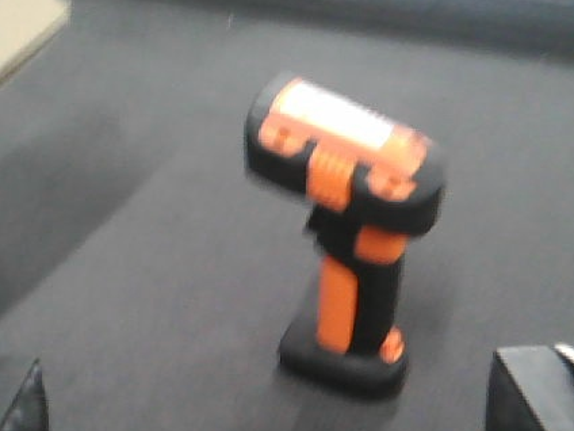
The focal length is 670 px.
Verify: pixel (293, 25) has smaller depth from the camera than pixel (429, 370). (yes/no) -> no
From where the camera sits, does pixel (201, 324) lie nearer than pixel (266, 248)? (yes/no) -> yes
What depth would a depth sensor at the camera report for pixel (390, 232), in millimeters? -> It's 332 mm away.
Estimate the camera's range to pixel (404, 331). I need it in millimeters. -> The camera is 463 mm from pixel (404, 331).
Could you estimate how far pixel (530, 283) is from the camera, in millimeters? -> Approximately 510 mm.
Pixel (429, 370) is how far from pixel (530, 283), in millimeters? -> Roughly 126 mm.
